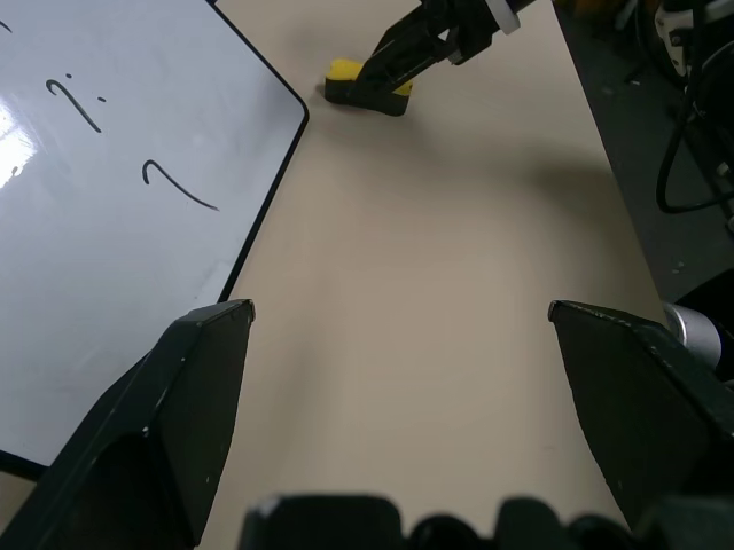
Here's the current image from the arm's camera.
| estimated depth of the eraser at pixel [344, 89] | 33.2 cm |
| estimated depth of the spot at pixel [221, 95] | 28.2 cm |
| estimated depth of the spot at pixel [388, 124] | 33.3 cm |
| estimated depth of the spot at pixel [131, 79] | 23.1 cm |
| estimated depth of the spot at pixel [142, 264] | 21.0 cm |
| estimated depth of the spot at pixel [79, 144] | 20.0 cm |
